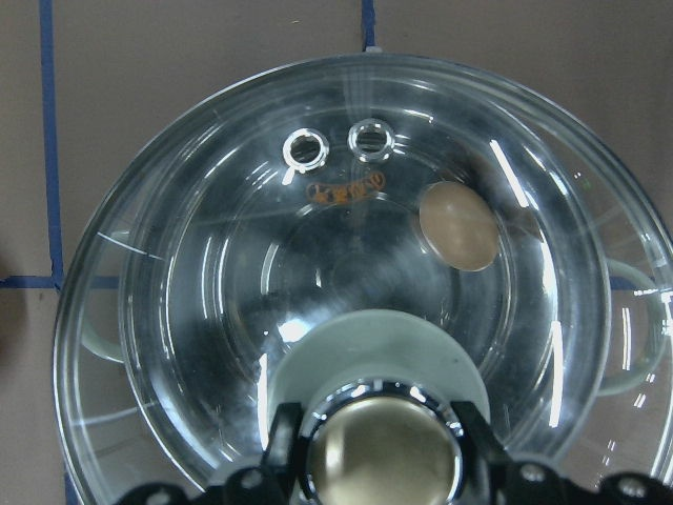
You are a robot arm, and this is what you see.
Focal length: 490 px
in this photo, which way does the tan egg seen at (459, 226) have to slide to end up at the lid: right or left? left
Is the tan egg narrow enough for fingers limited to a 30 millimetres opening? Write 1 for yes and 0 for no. 0
